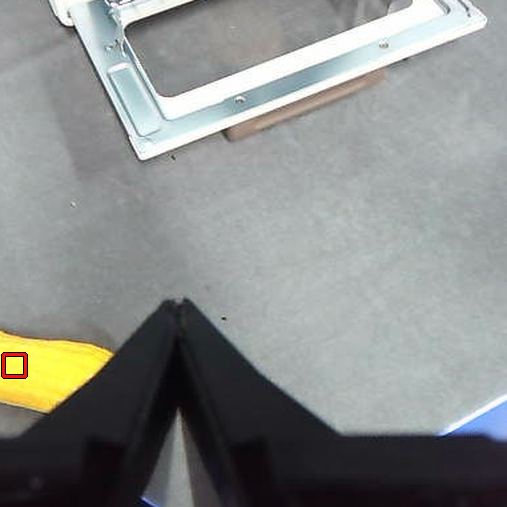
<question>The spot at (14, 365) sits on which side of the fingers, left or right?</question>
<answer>Left.</answer>
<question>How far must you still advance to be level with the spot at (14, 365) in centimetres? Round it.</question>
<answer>Roughly 20 centimeters.</answer>
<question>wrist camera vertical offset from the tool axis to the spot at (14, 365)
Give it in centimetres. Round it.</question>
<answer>15 centimeters down.</answer>
